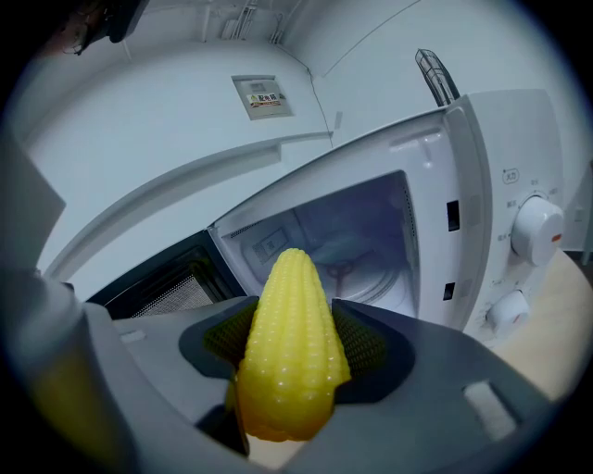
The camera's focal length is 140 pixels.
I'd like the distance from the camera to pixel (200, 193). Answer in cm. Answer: 87.4 cm
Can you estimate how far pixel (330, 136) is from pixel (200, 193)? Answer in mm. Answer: 1342 mm
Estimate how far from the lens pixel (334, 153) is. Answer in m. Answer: 0.098 m
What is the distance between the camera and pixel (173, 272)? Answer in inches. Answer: 7.3 in
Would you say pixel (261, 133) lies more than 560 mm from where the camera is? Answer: yep
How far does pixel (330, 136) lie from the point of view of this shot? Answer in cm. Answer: 128.7 cm
